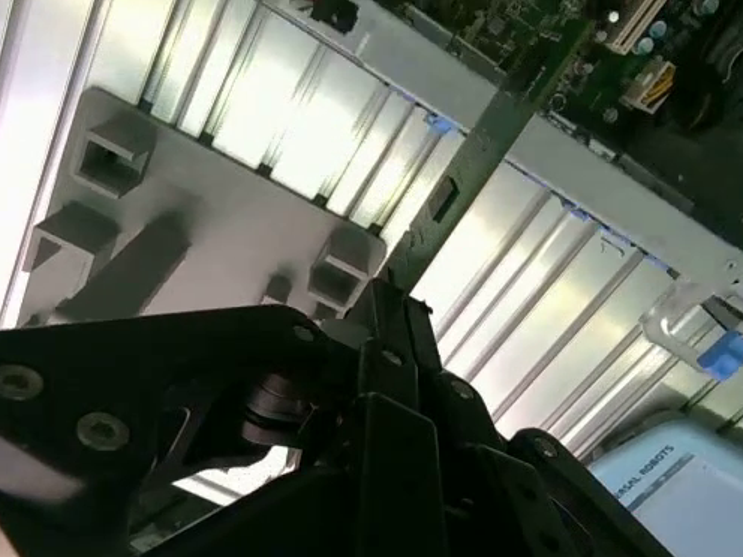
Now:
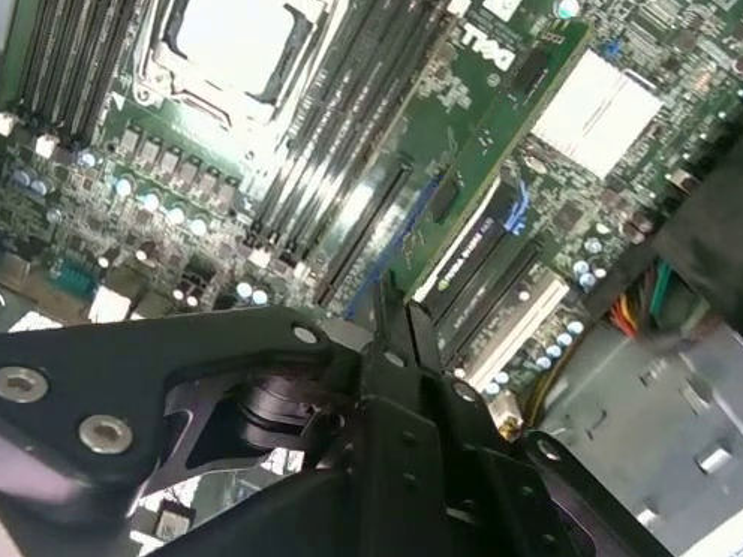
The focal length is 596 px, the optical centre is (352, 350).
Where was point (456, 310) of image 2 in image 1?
out of view
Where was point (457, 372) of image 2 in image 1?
[610, 13]
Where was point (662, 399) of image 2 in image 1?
out of view
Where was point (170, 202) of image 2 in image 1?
out of view
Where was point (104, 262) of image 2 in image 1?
out of view
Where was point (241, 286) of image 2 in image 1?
out of view
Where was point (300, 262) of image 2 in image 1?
out of view
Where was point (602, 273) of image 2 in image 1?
out of view
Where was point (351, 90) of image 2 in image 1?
out of view
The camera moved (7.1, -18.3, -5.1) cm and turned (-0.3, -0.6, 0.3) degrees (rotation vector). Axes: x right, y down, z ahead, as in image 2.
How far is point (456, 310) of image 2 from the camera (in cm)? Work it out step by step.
In image 1: out of view, so can't triangulate
Estimated depth ≈ 33.4 cm
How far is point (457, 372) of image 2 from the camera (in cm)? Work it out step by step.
In image 1: (610, 13)
Lens distortion: small
With the camera's turn undone = (610, 13) rotated by (0.3, 0.6, -0.3) degrees = (616, 6)
Disparity in y = 6 - 372 = -366 px
Pixels from centre = 6 - 350 = -344 px
Depth = (focal length * move down - pixels from centre * move ahead) / disparity = (596 * (-18.3) - (-344) * (-5.1)) / (-366) = (-10906.8 - 1754.4) / (-366) = -12661.2 / (-366) = 34.6 cm
